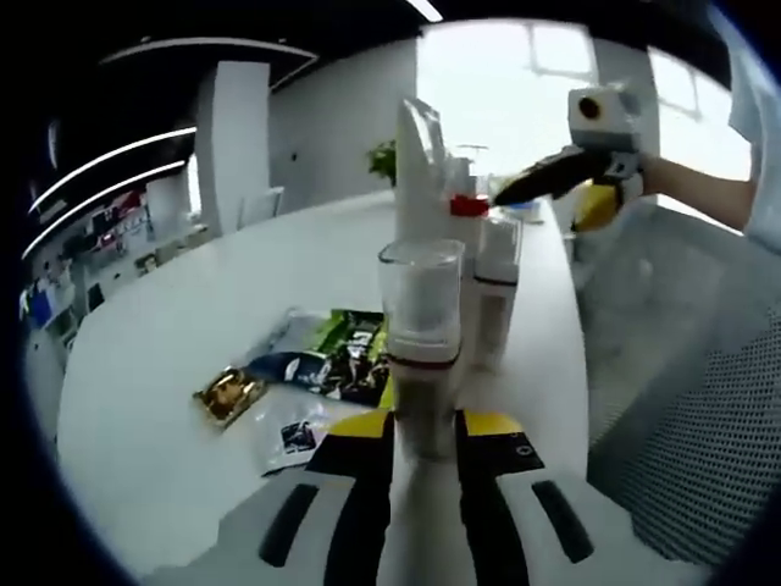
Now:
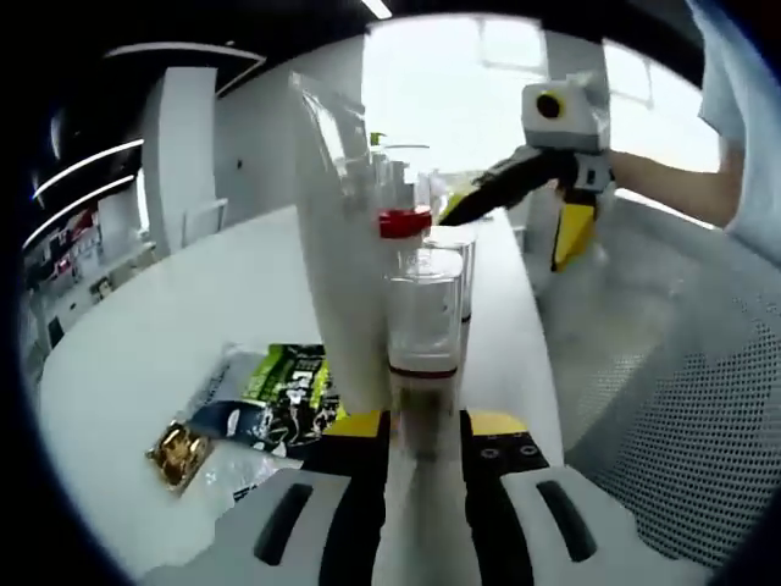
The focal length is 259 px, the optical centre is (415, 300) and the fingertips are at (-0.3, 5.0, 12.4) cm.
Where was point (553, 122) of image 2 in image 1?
[592, 122]
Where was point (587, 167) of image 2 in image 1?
[619, 162]
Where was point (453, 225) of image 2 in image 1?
[505, 205]
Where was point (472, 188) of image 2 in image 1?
[522, 174]
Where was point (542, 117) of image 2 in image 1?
[584, 118]
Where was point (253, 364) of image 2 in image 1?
[315, 324]
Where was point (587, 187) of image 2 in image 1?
[615, 174]
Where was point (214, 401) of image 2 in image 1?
[274, 351]
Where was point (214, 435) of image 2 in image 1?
[270, 379]
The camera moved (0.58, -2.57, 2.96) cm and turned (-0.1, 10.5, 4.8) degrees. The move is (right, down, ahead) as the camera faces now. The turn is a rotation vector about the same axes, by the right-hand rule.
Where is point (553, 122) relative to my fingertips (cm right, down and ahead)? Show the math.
In image 1: (592, 122)
Lens distortion: too large to triangulate
Estimated depth ≈ 15.5 cm
Right of the camera ≈ 11.6 cm
Down from the camera ≈ -14.9 cm
Offset = (right, down, depth) - fingertips = (11.6, -14.9, 15.5) - (-0.3, 5.0, 12.4) = (11.9, -19.9, 3.1) cm
Is that point where the fingertips would close? no
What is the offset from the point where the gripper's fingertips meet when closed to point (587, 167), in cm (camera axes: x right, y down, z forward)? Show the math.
In image 1: (619, 162)
Lens distortion: too large to triangulate
Estimated depth ≈ 14.8 cm
Right of the camera ≈ 13.4 cm
Down from the camera ≈ -10.3 cm
Offset = (right, down, depth) - fingertips = (13.4, -10.3, 14.8) - (-0.3, 5.0, 12.4) = (13.7, -15.3, 2.4) cm
Is that point where the fingertips would close? no
